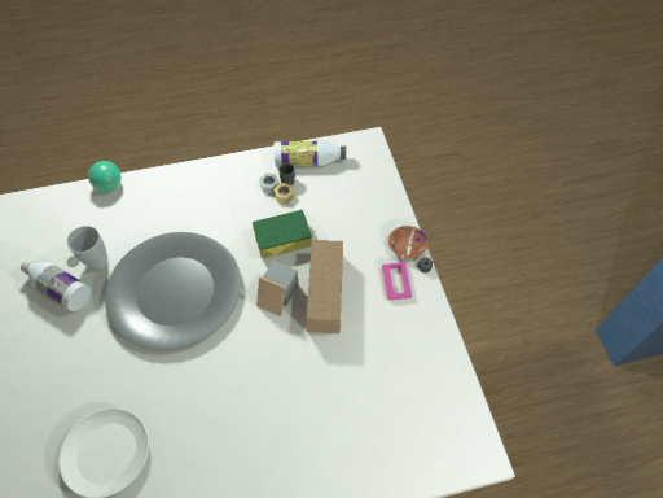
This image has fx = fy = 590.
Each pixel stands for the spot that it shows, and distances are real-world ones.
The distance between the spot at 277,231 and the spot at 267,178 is 0.16 metres.
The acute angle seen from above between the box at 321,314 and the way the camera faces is 2 degrees.
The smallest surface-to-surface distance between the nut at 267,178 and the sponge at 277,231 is 0.08 metres.
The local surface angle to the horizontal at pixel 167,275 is 0 degrees.
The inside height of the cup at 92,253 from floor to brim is 0.09 metres.
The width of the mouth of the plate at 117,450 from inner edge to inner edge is 0.14 metres.
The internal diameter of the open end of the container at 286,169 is 0.03 metres.
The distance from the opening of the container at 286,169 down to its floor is 0.04 metres.
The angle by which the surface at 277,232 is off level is 0 degrees.
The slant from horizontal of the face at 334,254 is 0 degrees.
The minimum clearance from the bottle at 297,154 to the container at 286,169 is 0.01 metres.
